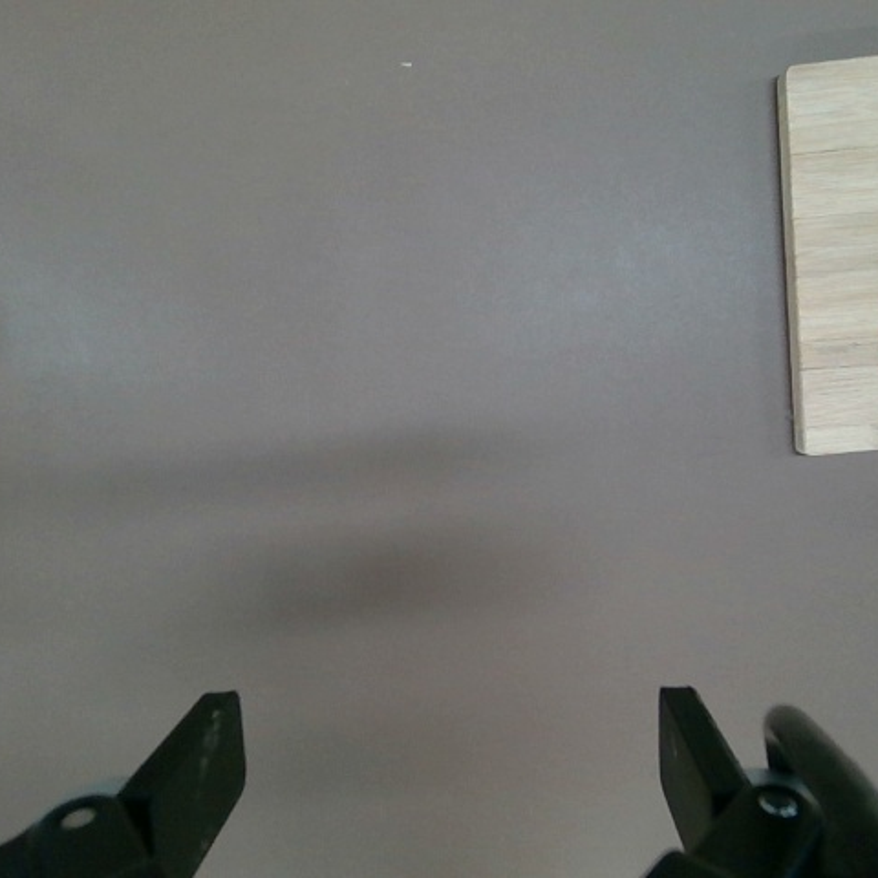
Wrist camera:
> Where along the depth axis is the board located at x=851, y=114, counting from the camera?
0.422 m
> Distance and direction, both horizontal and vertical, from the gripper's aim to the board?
0.227 m to the right and 0.226 m up
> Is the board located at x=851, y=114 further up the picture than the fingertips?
yes
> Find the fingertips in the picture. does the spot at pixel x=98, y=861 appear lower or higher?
lower
